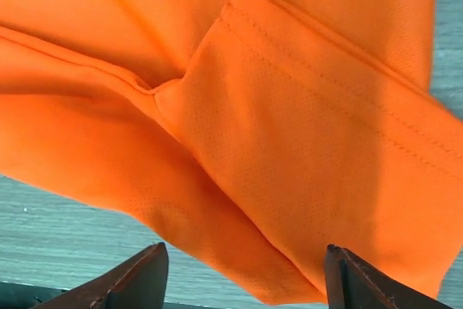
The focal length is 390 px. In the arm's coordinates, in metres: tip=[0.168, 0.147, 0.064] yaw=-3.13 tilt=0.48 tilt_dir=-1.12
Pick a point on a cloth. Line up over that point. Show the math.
Cloth: at (247, 109)
Spot straight below the gripper: (257, 231)
Error right in the image ~ -0.006 m
Error up in the image ~ 0.049 m
Image right, in the arm's axes = (cos(yaw), sin(yaw)) = (cos(-3.13), sin(-3.13)) = (-1.000, -0.012)
Image up, in the arm's axes = (-sin(yaw), cos(yaw)) = (0.012, -1.000)
Move = error right * image right + error up * image up = -0.006 * (-1.000, -0.012) + 0.049 * (0.012, -1.000) = (0.007, -0.049) m
New position = tip + move = (0.168, 0.147) + (0.007, -0.049) = (0.175, 0.098) m
Distance to move = sqrt(0.007**2 + (-0.049)**2) = 0.049 m
Lined up before moving (within 0.02 m)? 0.049 >= 0.02, so no
